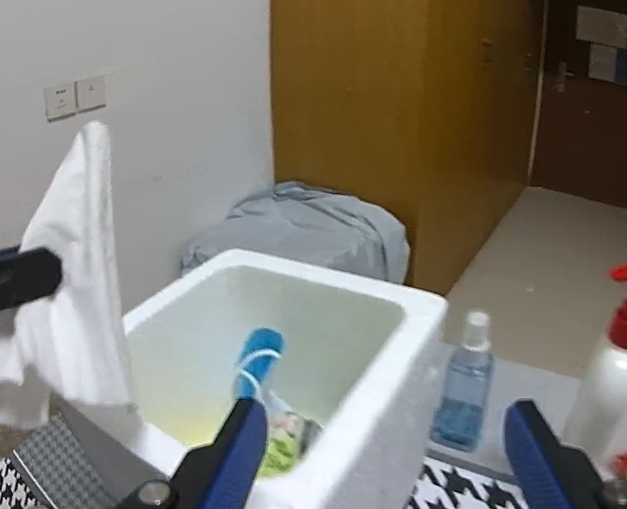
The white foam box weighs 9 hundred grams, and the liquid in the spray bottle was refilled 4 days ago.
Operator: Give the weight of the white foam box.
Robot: The white foam box weighs 9 hundred grams.
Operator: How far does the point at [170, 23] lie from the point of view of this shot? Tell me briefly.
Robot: About 42.9 inches.
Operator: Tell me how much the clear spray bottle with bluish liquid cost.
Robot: Can't tell from the photo
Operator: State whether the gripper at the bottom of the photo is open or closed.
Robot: The gripper is open, with its two fingers spread apart.
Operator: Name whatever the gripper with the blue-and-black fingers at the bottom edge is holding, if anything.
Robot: Nothing that can be seen
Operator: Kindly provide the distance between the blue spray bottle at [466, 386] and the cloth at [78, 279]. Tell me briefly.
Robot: My estimate is 10.8 inches.
